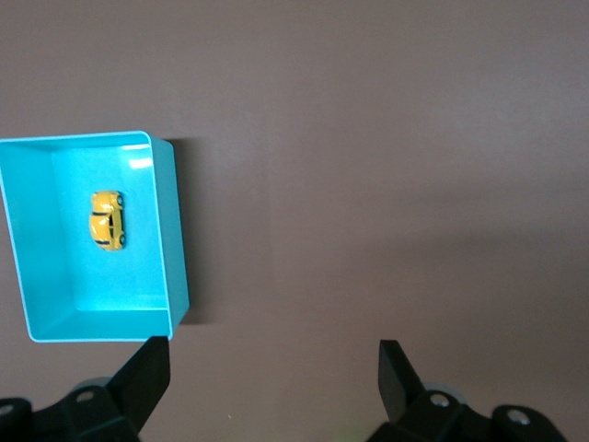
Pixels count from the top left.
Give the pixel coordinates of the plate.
no plate visible
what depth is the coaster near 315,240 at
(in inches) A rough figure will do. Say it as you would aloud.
not in the image
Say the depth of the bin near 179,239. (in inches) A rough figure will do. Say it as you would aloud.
twenty-four inches
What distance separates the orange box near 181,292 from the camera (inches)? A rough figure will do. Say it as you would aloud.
orange box not visible
